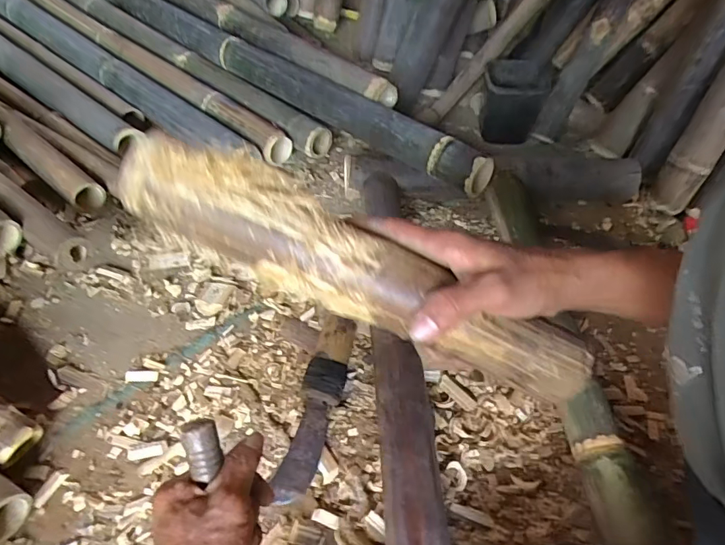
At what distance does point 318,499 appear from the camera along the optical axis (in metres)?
0.507

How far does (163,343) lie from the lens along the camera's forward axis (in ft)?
2.052

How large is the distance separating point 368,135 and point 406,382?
443 mm

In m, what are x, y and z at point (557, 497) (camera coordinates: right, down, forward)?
(0.217, 0.251, 0.523)

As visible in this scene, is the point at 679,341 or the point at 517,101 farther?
the point at 517,101

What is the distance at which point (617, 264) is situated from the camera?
1.091 feet

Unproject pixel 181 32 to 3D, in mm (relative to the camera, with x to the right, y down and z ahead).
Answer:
(-388, -517, 1005)

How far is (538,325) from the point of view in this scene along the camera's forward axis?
338 mm

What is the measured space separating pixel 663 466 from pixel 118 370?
2.202ft

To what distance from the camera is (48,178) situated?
687 mm

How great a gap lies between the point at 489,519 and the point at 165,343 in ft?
1.475

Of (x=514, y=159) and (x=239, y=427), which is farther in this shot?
(x=514, y=159)

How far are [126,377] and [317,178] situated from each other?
0.453m

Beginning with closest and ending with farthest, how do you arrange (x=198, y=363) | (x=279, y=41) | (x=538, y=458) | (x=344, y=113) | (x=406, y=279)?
(x=406, y=279)
(x=538, y=458)
(x=198, y=363)
(x=344, y=113)
(x=279, y=41)

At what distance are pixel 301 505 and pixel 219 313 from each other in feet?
0.923

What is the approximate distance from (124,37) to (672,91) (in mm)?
1101

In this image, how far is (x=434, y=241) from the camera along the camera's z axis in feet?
1.131

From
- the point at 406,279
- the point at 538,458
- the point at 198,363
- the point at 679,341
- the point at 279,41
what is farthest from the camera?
the point at 279,41

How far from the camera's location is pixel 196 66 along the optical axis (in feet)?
3.163

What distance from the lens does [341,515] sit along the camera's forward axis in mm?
496

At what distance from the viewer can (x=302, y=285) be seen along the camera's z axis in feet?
1.099

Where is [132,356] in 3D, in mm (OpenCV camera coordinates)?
(-300, 110, 613)

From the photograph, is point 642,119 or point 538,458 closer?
point 538,458
